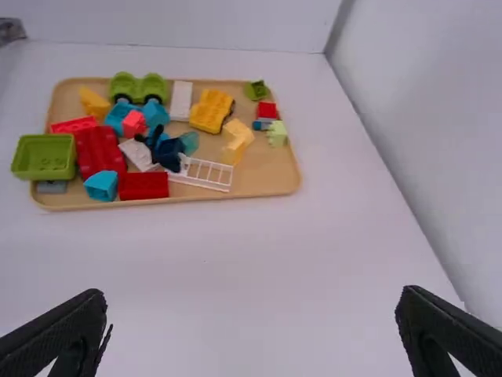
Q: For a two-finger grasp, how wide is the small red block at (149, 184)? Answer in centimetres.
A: 3.5
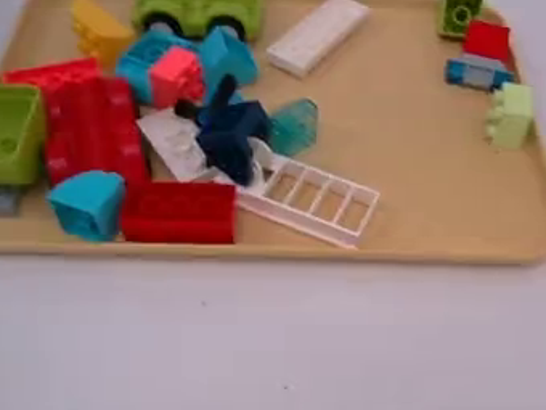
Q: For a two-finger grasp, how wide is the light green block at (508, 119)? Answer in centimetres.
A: 3.0
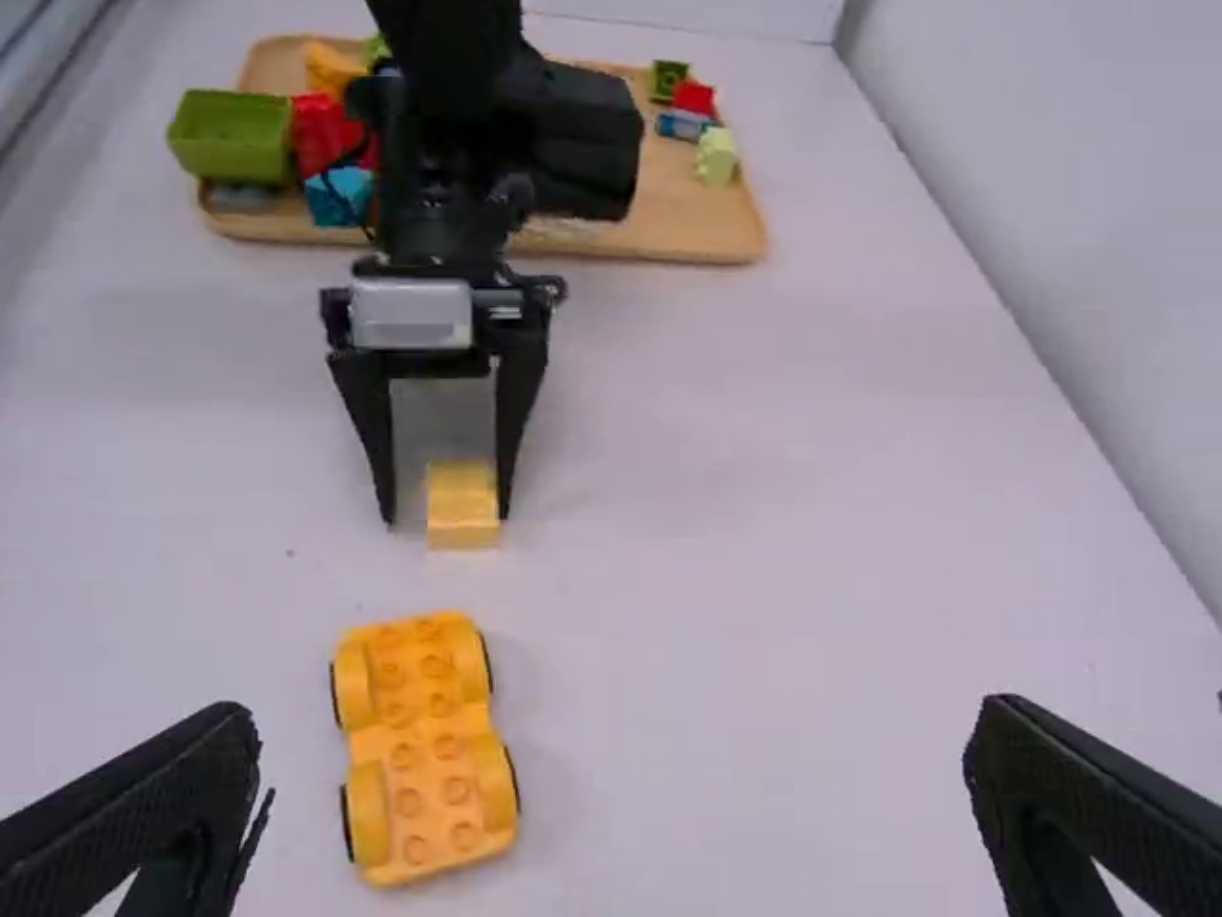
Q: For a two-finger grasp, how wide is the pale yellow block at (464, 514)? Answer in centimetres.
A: 3.1
